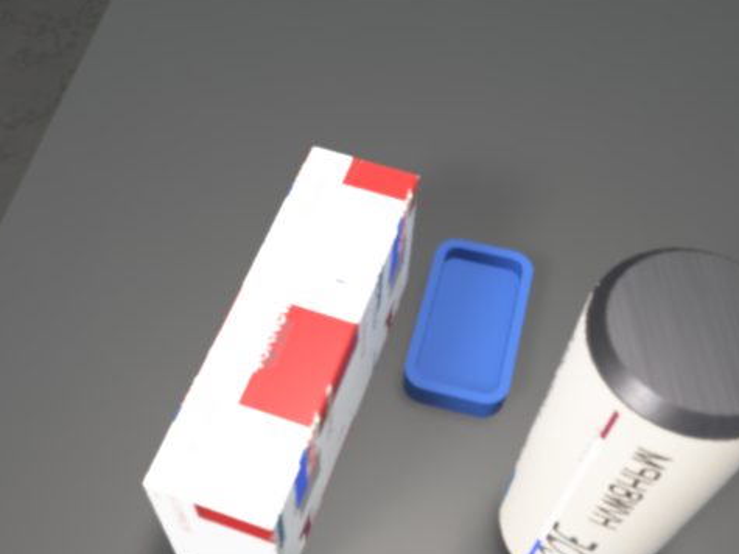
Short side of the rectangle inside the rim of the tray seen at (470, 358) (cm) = 3.2
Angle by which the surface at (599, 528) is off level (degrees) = 90
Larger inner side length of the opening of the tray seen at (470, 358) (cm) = 6.5
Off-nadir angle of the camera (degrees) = 35
